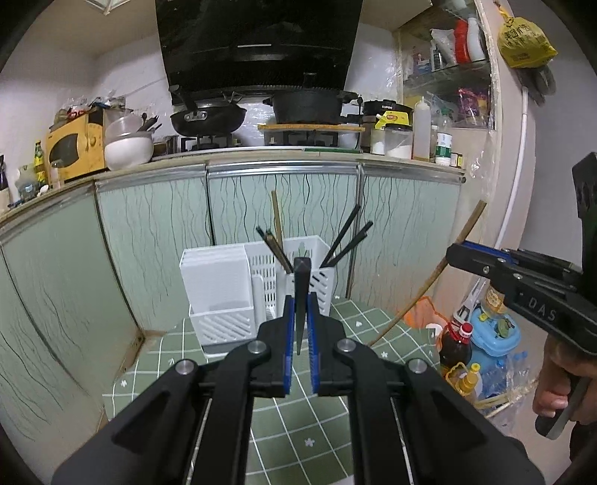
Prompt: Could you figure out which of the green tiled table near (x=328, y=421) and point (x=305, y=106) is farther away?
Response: Point (x=305, y=106), I'd say.

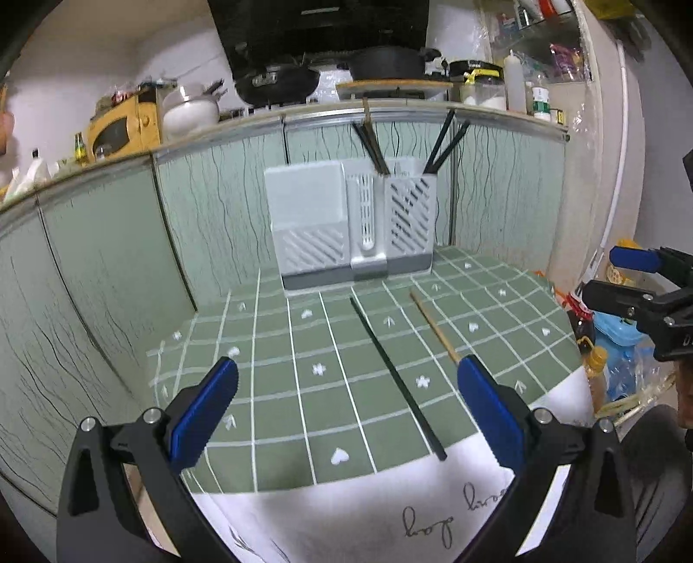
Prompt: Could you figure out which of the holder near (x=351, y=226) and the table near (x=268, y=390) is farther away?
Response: The holder, I'd say.

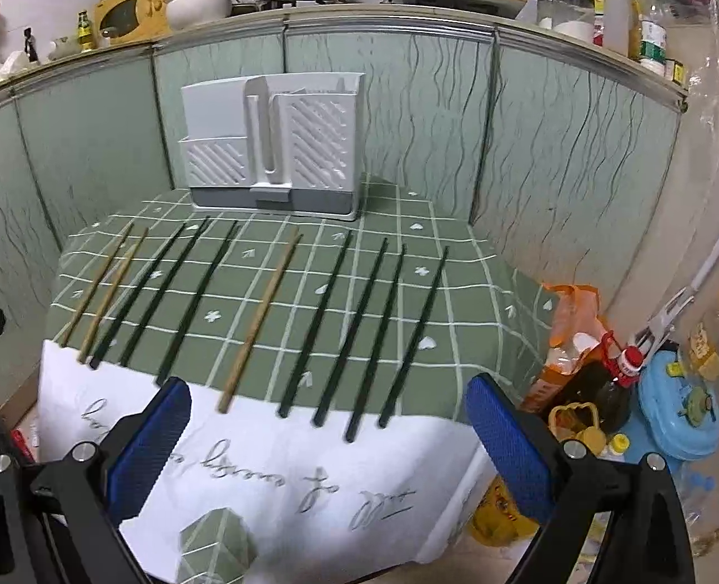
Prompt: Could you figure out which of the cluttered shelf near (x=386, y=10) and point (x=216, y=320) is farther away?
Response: The cluttered shelf near (x=386, y=10), I'd say.

